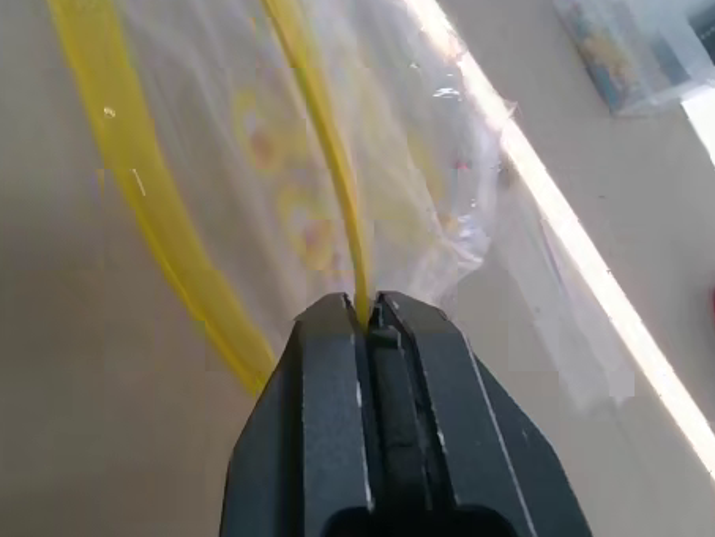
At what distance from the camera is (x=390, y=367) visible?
74 millimetres

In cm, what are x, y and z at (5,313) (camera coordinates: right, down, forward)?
(-5.8, 0.8, 9.7)

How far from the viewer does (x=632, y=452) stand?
0.791 ft

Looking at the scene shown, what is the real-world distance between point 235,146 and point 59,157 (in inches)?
1.50

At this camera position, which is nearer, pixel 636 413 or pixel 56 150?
pixel 56 150

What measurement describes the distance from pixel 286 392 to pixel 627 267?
0.927 ft

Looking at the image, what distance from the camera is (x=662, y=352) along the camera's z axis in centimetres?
30.4

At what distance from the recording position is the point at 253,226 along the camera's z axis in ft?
0.421

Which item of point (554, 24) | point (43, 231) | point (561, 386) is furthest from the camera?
point (554, 24)

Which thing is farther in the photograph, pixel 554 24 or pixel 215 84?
pixel 554 24

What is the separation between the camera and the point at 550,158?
0.300 m

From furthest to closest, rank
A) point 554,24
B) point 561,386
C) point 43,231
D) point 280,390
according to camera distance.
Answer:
point 554,24 > point 561,386 > point 43,231 > point 280,390

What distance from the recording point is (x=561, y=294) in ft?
0.819

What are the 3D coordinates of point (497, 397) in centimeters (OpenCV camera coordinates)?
(1.6, 1.4, 7.2)

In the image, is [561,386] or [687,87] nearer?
[561,386]

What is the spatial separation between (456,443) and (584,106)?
1.155 feet

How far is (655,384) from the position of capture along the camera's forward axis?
0.283 meters

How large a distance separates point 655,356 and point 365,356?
260mm

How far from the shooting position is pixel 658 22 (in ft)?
1.514

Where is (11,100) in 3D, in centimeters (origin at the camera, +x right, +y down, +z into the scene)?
(-6.5, -3.2, 11.0)

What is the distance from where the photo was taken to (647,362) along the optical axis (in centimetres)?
28.6

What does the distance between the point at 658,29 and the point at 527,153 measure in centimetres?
26.0

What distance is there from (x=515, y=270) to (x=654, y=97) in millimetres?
229
